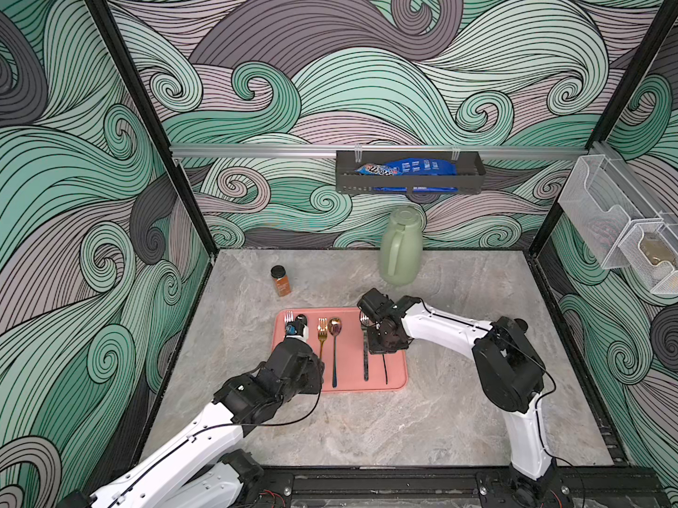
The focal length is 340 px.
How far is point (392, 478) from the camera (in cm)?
77.7
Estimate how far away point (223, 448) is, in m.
0.506
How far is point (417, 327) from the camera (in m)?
0.658
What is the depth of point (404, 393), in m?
0.901
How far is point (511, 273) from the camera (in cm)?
118.2
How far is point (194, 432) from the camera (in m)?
0.480
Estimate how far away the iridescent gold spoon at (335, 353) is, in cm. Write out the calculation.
Edge pixels: (335, 318), (335, 388)
Actual span ≈ 20.0 cm
Span in pixels = 388 − 318 = 70 px
Depth = focal length × actual span / span in pixels = 340 × 20.0 / 70 = 97.1 cm
